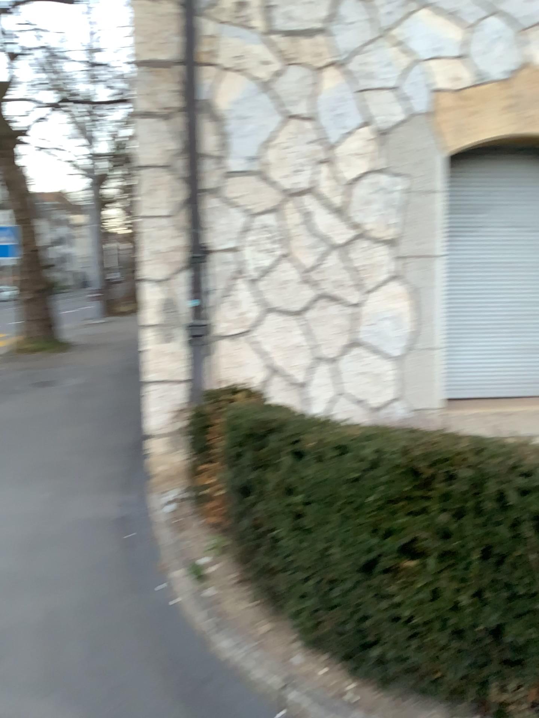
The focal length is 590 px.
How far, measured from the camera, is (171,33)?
382 centimetres

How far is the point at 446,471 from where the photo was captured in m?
1.84

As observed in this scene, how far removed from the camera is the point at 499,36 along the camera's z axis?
418 centimetres

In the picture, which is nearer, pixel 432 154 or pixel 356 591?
pixel 356 591

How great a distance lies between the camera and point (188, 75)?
3914 mm

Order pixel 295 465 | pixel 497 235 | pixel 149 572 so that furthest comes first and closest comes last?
pixel 497 235
pixel 149 572
pixel 295 465

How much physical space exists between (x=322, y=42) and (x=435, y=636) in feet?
12.2

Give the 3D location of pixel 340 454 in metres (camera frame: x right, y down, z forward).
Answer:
(0.25, 0.37, 2.10)

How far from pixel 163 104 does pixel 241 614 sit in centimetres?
310

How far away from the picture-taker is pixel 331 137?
4.12 m

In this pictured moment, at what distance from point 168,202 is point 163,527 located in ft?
6.76

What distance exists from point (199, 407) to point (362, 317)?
153 cm

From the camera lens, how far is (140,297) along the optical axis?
4.00 meters

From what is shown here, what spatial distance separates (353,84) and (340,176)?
63 cm

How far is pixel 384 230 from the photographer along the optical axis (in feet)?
13.8

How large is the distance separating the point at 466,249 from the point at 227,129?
2.08 metres

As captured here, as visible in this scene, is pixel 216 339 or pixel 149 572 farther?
pixel 216 339

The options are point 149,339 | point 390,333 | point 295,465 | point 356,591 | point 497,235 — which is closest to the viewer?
point 356,591

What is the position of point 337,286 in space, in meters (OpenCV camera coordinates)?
(0.49, -0.46, 4.20)

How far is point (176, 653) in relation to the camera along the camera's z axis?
239cm

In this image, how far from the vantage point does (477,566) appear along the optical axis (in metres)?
1.71

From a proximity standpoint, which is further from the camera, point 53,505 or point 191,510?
point 53,505

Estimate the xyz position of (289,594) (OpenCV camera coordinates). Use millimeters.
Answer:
(76, 885, 2154)
